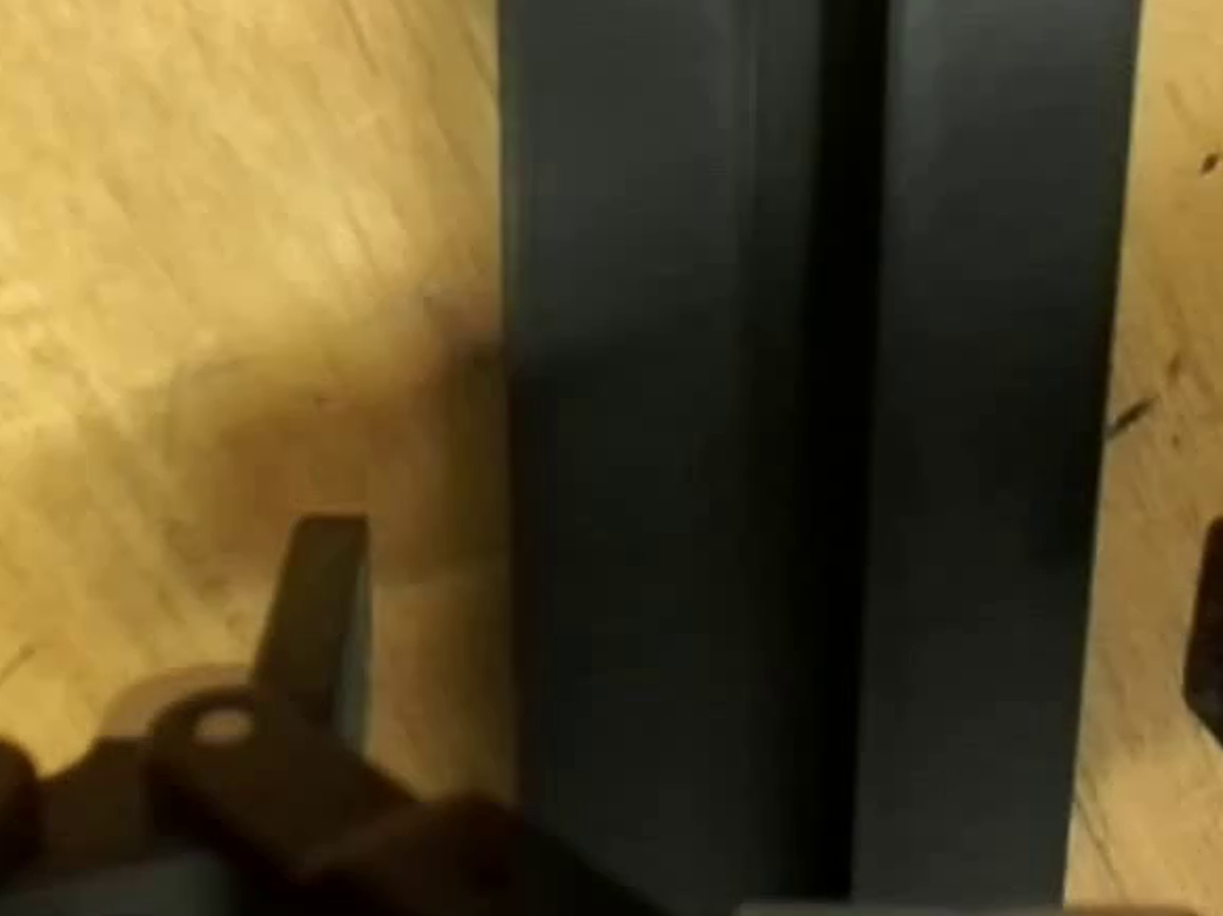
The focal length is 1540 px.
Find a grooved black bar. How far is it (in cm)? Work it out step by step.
Location: (1009, 97)
Edge pixels: (876, 408), (1101, 421)
Apparent span = sqrt((1101 - 876)^2 + (421 - 408)^2) = 225 px
Actual span: about 2.4 cm
Distance from the camera = focal length * actual span / apparent span = 1540 * 2.4 / 225 = 16.4 cm
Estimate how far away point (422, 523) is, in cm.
17.9
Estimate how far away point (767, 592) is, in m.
0.170
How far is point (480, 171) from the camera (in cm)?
16.9
